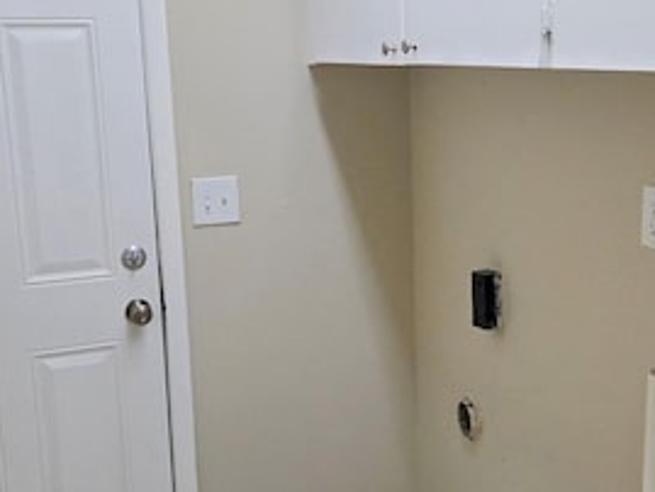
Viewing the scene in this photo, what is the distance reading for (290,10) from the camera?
2.66 meters

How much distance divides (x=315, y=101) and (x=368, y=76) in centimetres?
17

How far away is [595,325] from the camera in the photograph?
7.00 feet

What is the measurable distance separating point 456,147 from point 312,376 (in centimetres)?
78

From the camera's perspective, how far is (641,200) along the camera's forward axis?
6.37 feet

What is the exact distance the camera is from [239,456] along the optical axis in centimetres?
284

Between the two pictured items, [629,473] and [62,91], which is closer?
[629,473]

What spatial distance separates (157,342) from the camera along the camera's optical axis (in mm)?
2694

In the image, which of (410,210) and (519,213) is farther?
(410,210)

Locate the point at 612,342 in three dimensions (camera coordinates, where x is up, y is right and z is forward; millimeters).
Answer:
(-203, 602, 2083)

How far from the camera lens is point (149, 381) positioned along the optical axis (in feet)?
8.88

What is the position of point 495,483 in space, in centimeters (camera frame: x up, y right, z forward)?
(-63, 45, 262)

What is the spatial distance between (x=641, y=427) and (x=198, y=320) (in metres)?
1.23

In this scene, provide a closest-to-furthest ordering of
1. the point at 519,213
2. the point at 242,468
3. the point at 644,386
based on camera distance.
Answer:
the point at 644,386 < the point at 519,213 < the point at 242,468

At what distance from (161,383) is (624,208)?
134 centimetres

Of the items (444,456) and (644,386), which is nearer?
(644,386)

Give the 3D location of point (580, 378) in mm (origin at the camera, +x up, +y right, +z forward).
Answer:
(-296, 566, 2203)

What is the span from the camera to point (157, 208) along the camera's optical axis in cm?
263

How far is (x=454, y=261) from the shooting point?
2.70m

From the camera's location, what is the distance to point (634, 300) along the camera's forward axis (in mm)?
1997

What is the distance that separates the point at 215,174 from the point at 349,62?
0.47 meters

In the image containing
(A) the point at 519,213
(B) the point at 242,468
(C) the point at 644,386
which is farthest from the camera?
(B) the point at 242,468

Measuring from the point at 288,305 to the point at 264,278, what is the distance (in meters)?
0.11
